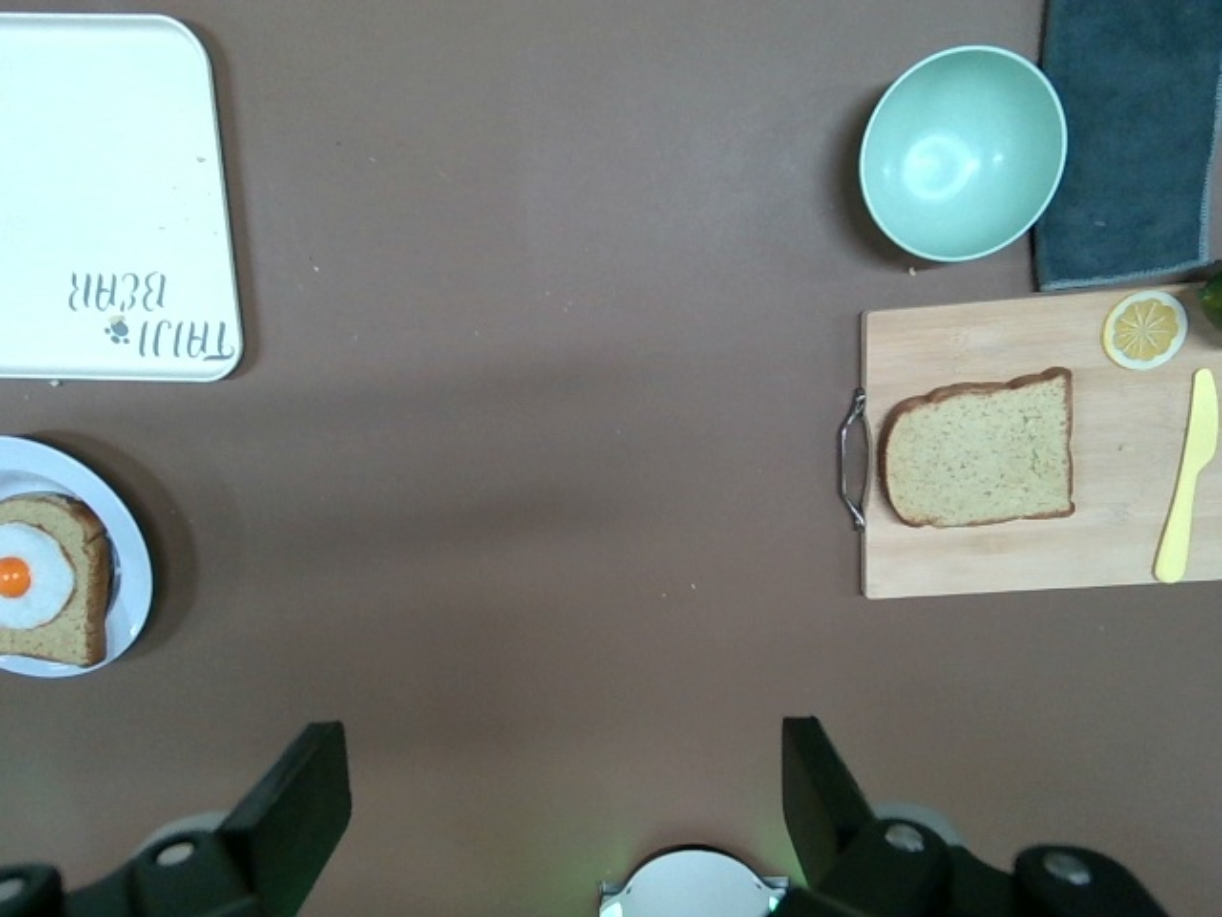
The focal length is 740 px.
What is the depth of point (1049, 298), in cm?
54.7
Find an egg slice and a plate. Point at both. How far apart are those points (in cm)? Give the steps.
Egg slice: pixel (35, 572), depth ≈ 61.2 cm
Plate: pixel (31, 467), depth ≈ 59.9 cm
Offset in the image plane ≈ 8.8 cm
Depth offset = 61.2 - 59.9 = 1.3 cm
Straight-line distance = √(offset in the image plane² + depth offset²) = √(8.8² + 1.3²) = 8.9 cm
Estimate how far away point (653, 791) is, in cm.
68.3
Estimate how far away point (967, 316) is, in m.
0.55
